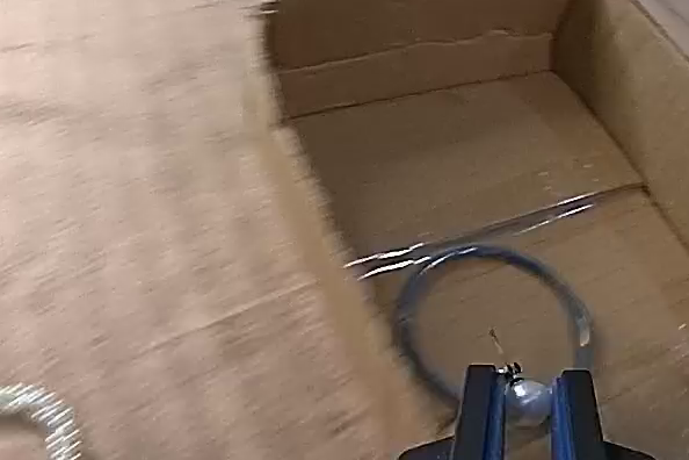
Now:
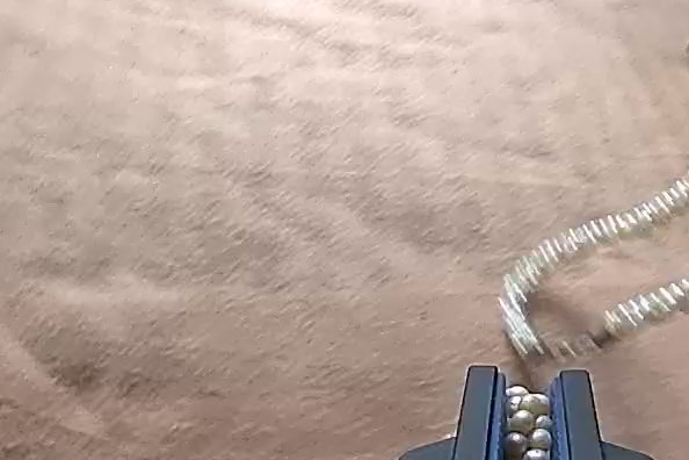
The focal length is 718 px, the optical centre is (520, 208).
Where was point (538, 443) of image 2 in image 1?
moved
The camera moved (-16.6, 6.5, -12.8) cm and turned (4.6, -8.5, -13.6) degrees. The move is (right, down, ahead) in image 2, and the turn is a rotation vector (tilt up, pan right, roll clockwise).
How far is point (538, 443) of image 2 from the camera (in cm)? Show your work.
Match in image 1: it moved, so can't triangulate
Depth ≈ 11.8 cm
